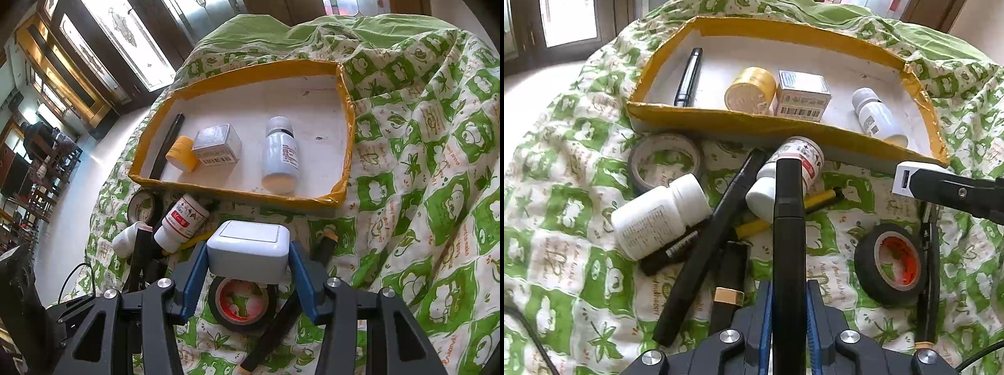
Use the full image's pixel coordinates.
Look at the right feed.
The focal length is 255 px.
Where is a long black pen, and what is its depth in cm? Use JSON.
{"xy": [788, 266], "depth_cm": 10.8}
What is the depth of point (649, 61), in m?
0.177
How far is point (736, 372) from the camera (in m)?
0.067
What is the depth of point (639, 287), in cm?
13.1
